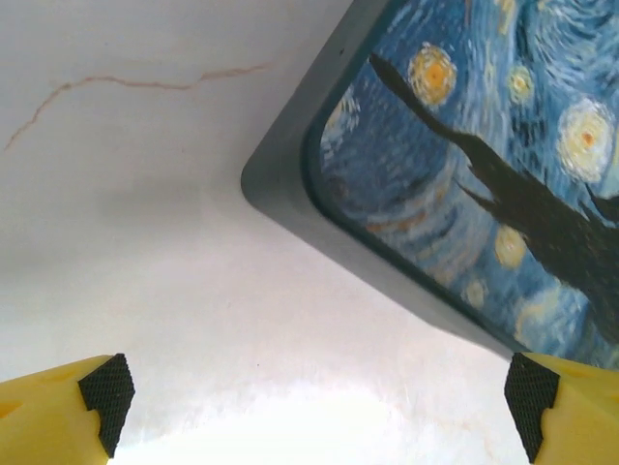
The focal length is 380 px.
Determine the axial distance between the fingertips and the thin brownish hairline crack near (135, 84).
Still 2.7 inches.
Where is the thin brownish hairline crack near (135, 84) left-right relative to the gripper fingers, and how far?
About 2.4 inches left, I think.
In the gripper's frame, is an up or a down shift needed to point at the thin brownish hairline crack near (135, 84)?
It's up.
